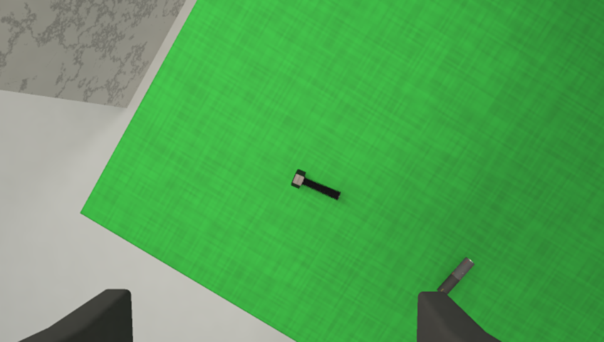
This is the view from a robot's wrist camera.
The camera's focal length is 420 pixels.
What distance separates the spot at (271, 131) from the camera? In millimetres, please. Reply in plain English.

Maybe 415 millimetres.

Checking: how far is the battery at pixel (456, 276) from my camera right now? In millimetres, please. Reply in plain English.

Close to 410 millimetres.

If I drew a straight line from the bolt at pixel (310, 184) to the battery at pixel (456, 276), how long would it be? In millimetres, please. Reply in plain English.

approx 168 millimetres

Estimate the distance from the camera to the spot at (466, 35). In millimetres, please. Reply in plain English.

That's 400 millimetres.

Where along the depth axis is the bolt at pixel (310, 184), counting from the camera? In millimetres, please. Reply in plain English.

Approximately 407 millimetres.

